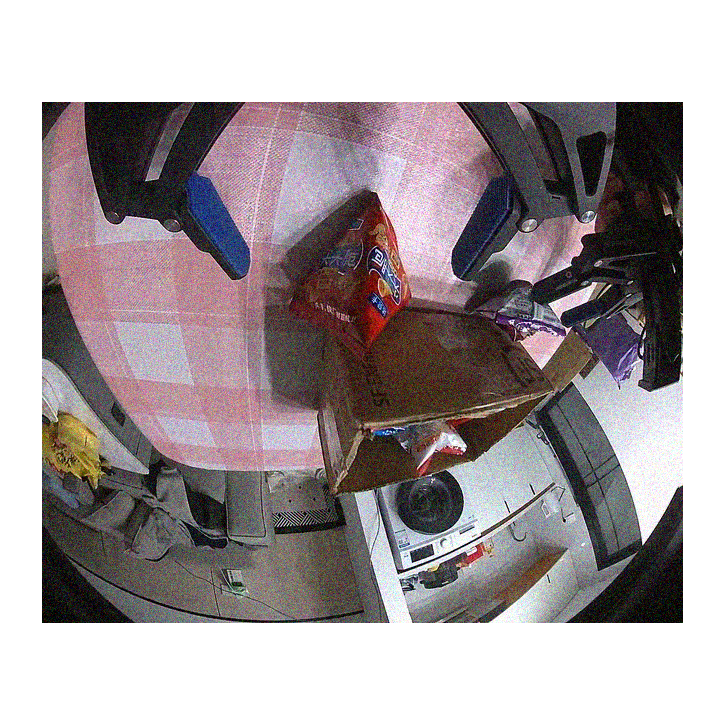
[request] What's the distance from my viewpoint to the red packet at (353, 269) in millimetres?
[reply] 150
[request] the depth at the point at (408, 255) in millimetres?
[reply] 203
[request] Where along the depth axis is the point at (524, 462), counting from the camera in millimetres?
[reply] 2066
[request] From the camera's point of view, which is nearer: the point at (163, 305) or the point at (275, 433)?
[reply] point at (163, 305)
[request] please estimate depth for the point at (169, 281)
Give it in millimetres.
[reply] 166
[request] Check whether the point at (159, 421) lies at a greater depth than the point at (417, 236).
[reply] Yes.
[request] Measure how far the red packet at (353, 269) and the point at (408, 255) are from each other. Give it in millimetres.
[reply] 79
